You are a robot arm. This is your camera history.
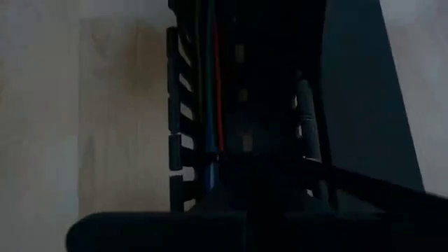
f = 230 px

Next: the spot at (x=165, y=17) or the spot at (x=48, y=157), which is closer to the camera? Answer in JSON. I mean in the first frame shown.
{"estimate": "spot at (x=48, y=157)"}
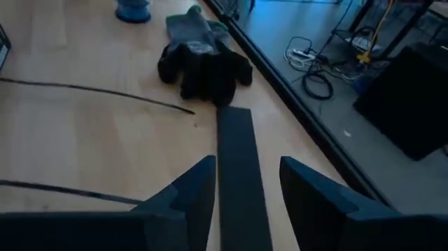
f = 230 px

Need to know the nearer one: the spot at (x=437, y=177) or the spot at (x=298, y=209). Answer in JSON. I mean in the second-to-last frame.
{"estimate": "spot at (x=298, y=209)"}
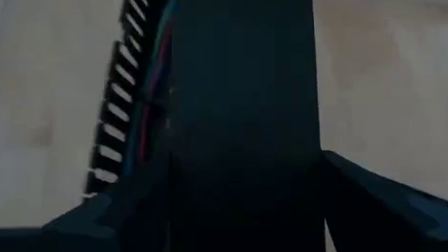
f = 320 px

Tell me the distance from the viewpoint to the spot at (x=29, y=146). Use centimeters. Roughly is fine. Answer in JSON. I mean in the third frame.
{"estimate_cm": 25}
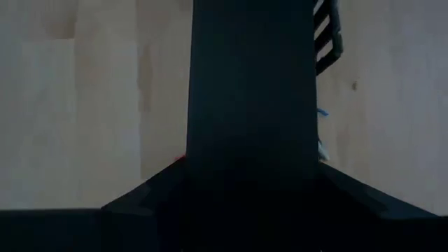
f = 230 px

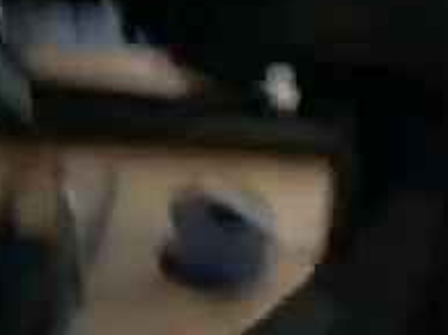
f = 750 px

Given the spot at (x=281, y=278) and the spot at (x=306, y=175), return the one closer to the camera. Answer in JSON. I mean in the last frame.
{"estimate": "spot at (x=281, y=278)"}
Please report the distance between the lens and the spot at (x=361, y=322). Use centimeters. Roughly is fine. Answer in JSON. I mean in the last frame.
{"estimate_cm": 7}
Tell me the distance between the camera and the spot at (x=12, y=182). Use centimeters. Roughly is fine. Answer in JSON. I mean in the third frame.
{"estimate_cm": 24}
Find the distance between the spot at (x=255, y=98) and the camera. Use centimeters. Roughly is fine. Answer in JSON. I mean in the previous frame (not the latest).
{"estimate_cm": 8}
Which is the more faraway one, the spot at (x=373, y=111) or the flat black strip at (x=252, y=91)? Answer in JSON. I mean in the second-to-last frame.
{"estimate": "spot at (x=373, y=111)"}
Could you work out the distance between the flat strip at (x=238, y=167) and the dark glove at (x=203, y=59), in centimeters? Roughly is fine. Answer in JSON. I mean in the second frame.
{"estimate_cm": 17}
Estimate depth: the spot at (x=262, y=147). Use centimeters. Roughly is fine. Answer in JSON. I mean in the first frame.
{"estimate_cm": 12}
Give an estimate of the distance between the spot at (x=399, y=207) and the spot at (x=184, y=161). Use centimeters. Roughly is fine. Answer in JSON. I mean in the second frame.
{"estimate_cm": 153}
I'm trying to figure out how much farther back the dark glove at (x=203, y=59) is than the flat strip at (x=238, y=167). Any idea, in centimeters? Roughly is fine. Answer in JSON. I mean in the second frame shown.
{"estimate_cm": 5}
